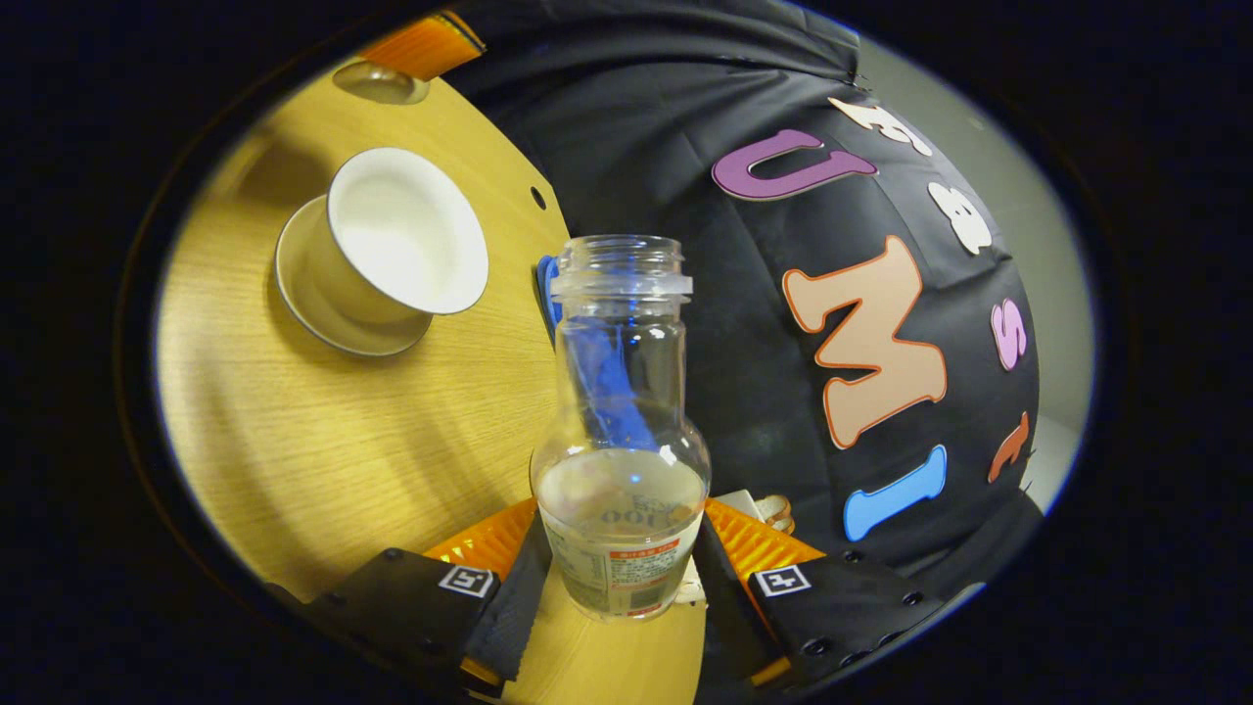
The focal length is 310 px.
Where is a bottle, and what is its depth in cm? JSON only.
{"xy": [620, 458], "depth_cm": 9.0}
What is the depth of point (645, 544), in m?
0.085
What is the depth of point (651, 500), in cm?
8.7
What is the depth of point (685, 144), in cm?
54.9
